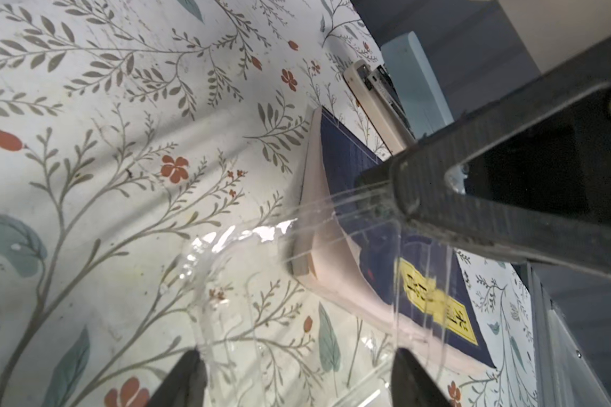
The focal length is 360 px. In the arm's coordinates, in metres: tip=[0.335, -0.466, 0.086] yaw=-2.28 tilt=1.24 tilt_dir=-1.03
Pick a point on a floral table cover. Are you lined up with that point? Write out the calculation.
Floral table cover: at (16, 151)
Going straight down, the gripper lands at: (176, 392)
Gap right in the image ≈ -0.078 m
Gap up in the image ≈ 0.063 m
Image right, in the arm's axes = (cos(yaw), sin(yaw)) = (cos(-2.28), sin(-2.28)) = (-0.651, -0.759)
Image up, in the arm's axes = (-sin(yaw), cos(yaw)) = (0.759, -0.651)
Move = gap right × image right + gap up × image up = -0.078 × (-0.651, -0.759) + 0.063 × (0.759, -0.651) = (0.099, 0.018) m
New position = tip + move = (0.335, -0.466) + (0.099, 0.018) = (0.434, -0.448) m
Distance to move = √(0.099² + 0.018²) = 0.101 m
Lined up (within 0.02 m)? 0.101 ≥ 0.02, so no
